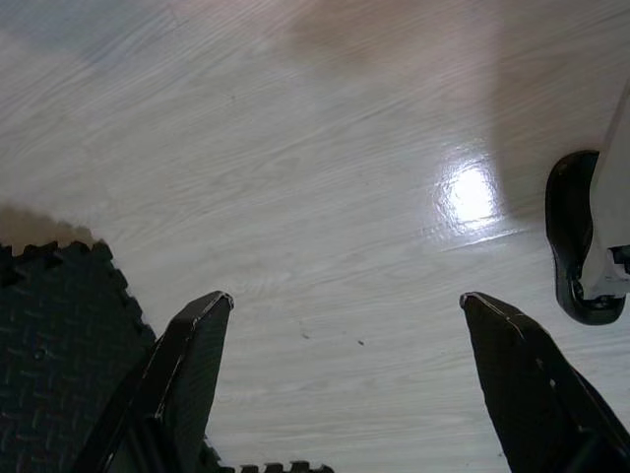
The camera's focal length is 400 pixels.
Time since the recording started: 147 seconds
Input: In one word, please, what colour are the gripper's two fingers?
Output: Black
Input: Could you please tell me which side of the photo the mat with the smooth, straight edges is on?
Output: It's on the left, but its edges are toothed.
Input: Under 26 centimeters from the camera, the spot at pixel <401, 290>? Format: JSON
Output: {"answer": false}
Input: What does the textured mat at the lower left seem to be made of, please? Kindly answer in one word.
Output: Foam
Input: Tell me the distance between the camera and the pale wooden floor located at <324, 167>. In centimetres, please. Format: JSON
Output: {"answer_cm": 52.1}
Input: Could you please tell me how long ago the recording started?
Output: 147 seconds ago
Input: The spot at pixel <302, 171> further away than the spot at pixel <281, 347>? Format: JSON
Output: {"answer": false}
